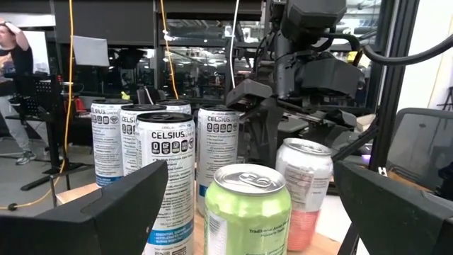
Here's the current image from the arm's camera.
Straight-line range from the fingertips to the pink can at 304,185: 0.154 m.
In the pointing direction, the distance still to close between the jaws and the green can at 247,212 is 0.025 m.
To point right at the green can at 247,212, the image-frame shift for the gripper is down.
